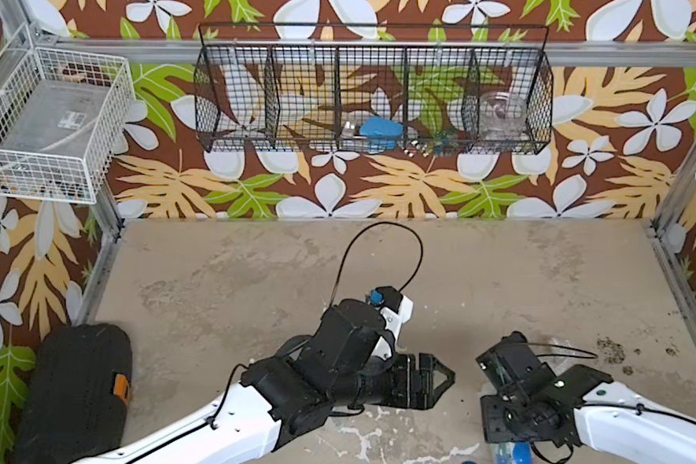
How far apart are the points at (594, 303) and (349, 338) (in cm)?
68.7
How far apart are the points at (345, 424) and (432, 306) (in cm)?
29.2
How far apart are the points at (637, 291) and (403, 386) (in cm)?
68.3
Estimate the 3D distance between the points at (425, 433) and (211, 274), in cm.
52.4
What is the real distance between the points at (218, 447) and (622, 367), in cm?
77.5
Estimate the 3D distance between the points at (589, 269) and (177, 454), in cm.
94.1
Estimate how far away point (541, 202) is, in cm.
124.0
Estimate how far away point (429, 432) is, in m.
0.938
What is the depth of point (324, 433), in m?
0.931
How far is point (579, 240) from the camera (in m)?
1.212
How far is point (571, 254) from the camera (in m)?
1.189
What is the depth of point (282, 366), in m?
0.602
